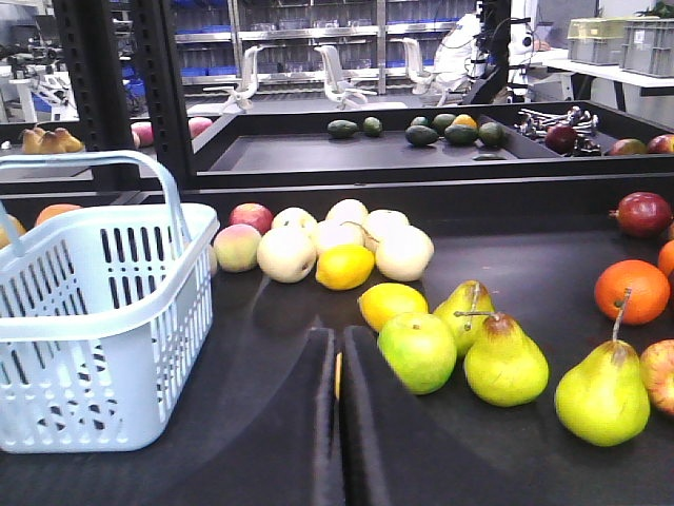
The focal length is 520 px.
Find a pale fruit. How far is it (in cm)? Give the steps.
Location: (286, 252)
Edge pixels: (267, 231), (304, 276)
Size in pixels = √((304 − 267)² + (276 − 231)²) = 58 px
Real size ≈ 8.4 cm
Distance from the camera = focal length × real size / size in pixels = 520 × 8.4 / 58 = 75.3 cm
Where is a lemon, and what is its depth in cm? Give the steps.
Location: (344, 266)
Edge pixels: (317, 263), (371, 271)
Size in pixels = √((371 − 317)² + (271 − 263)²) = 55 px
Real size ≈ 7.8 cm
Distance from the camera = focal length × real size / size in pixels = 520 × 7.8 / 55 = 73.7 cm
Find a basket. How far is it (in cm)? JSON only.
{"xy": [134, 327], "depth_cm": 40.1}
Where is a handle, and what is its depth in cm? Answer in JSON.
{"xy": [122, 155], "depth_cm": 47.0}
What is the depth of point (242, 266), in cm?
79.0
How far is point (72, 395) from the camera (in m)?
0.433
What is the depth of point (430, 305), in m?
0.684
